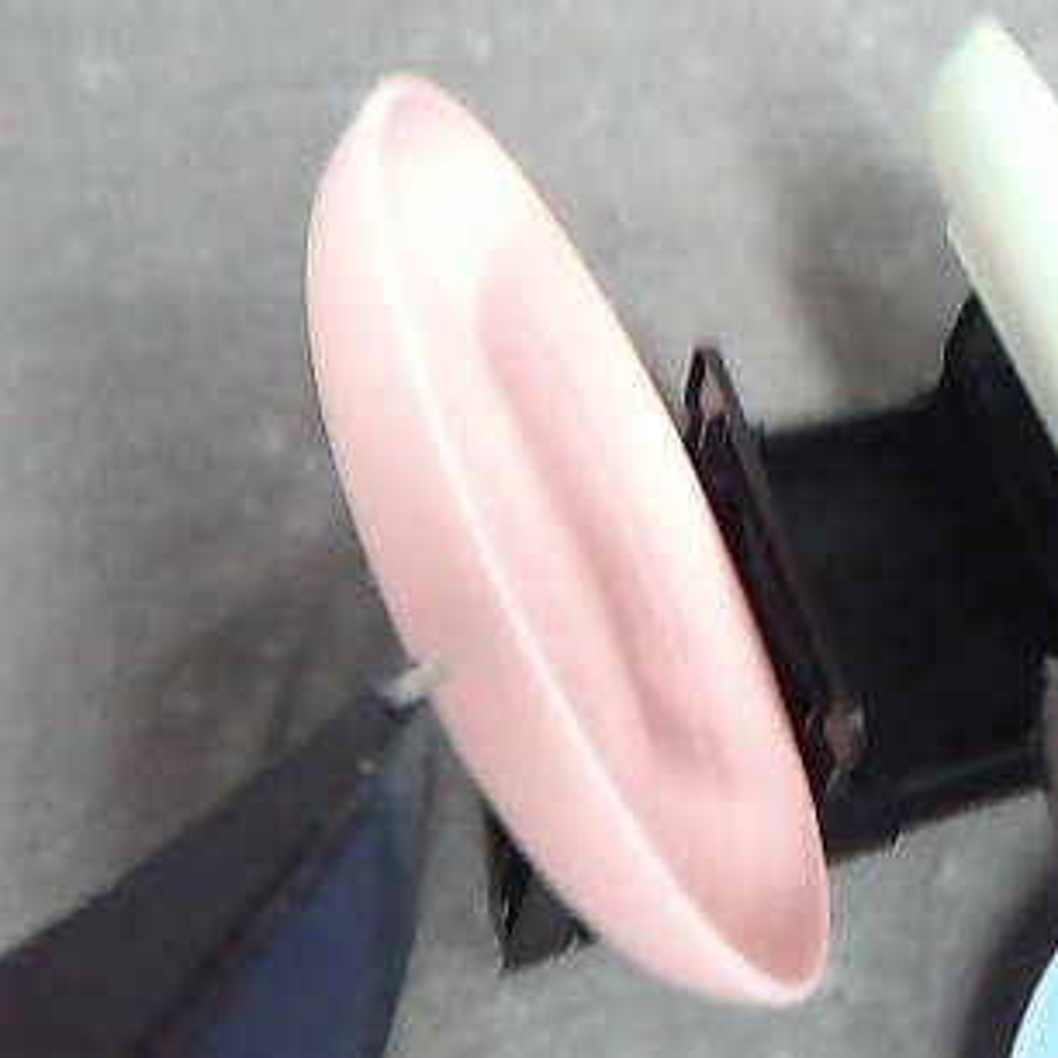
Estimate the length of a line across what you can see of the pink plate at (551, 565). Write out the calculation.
Physical span ≈ 16.6 cm
Edge pixels: (363, 108), (729, 997)
Span in pixels = √((729 − 363)² + (997 − 108)²) = 961 px
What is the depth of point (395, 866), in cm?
11.0
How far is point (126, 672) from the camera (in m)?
0.39
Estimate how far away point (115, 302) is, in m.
0.45
